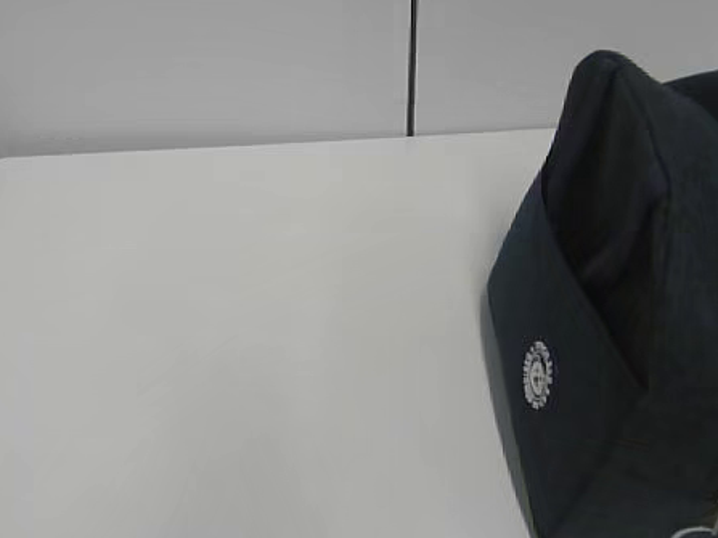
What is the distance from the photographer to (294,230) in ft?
1.93

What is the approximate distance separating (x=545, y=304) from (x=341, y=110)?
1.078 feet

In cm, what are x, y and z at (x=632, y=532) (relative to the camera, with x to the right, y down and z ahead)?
(12.7, 12.3, 37.0)

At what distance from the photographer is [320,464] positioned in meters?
0.43

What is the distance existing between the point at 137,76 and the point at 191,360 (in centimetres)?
28.0

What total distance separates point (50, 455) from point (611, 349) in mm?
303

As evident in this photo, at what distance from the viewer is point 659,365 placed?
1.033 feet

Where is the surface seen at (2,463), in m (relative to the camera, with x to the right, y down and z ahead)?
(-0.197, 0.107, 0.433)

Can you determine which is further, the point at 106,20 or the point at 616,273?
the point at 106,20

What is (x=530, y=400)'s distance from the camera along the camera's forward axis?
0.42 metres

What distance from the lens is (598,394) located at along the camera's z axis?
1.156ft

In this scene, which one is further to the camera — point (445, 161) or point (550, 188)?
point (445, 161)

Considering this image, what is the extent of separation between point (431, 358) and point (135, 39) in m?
0.35

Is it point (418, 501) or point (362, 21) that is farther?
point (362, 21)

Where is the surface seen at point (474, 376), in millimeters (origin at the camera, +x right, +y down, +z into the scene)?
(71, 66, 483)

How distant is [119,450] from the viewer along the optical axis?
1.439 feet

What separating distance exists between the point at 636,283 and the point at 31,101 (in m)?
0.53

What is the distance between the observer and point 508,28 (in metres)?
0.65

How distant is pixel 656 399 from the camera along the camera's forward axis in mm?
318

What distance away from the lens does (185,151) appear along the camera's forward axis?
0.67m

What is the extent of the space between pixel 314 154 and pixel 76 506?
0.35 meters
